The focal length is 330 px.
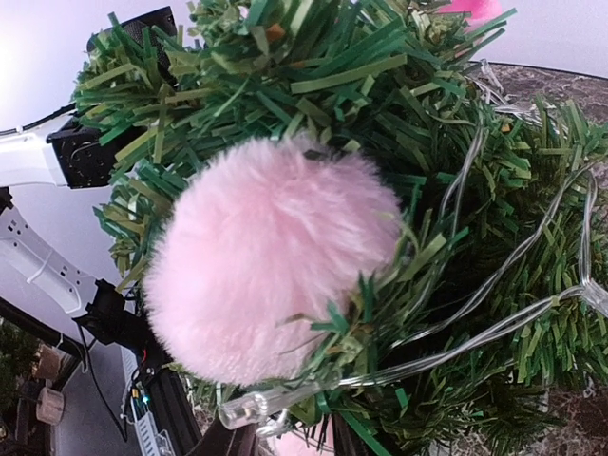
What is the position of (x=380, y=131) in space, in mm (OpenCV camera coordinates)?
(20, -22, 71)

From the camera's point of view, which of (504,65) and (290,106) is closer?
(290,106)

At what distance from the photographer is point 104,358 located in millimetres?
593

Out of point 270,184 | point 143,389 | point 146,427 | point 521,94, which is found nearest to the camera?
point 270,184

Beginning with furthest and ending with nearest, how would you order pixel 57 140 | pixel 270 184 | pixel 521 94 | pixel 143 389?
pixel 143 389 → pixel 521 94 → pixel 57 140 → pixel 270 184

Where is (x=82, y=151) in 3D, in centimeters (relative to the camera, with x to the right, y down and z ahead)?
(-18.1, -6.5, 23.0)

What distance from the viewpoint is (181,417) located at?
37.9 cm

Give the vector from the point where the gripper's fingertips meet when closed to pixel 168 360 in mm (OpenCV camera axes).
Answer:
(-203, 159, 371)

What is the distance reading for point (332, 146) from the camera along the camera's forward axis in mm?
63

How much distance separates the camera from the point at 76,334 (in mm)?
649

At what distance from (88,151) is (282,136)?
246mm

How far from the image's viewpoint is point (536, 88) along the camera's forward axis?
345mm

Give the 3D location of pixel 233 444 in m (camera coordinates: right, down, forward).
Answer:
(-0.014, 0.049, 0.063)

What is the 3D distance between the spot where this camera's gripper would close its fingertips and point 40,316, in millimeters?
793

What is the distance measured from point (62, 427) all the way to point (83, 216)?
0.526m

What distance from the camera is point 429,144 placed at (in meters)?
0.072

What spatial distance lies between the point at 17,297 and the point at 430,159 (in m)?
0.833

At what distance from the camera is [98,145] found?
227 mm

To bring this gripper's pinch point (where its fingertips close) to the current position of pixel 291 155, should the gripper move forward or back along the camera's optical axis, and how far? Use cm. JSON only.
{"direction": "back", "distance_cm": 3.6}

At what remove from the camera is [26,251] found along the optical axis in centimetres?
34.3

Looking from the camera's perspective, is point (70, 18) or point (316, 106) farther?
point (70, 18)

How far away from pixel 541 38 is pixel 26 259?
821mm

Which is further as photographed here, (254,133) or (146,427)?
(146,427)

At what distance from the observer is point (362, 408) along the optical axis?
0.073 meters

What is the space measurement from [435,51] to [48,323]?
865 mm

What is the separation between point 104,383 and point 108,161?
53.7cm

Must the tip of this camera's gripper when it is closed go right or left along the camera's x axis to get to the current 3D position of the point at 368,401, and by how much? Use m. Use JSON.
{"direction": "right", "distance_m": 0.018}
